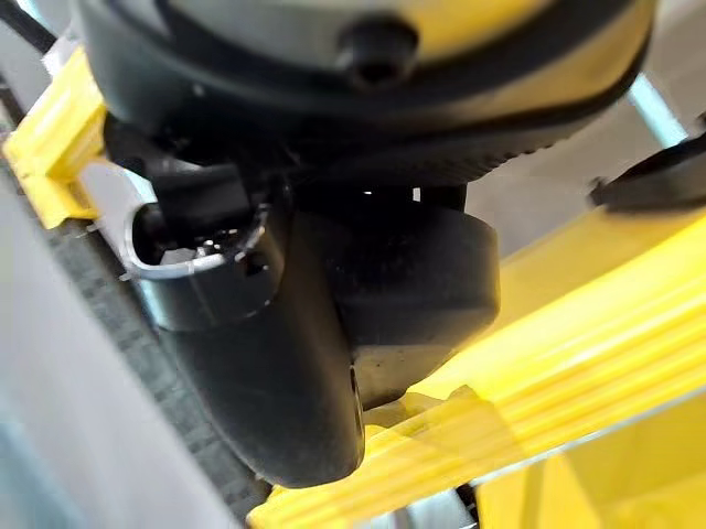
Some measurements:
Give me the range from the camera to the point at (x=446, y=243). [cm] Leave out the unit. 8.5
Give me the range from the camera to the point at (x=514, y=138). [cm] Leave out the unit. 5.3
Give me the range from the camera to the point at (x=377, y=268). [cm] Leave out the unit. 7.7
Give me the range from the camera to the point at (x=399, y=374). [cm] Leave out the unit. 10.6
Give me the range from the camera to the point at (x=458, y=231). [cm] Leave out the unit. 8.7
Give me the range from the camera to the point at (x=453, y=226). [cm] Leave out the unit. 8.7
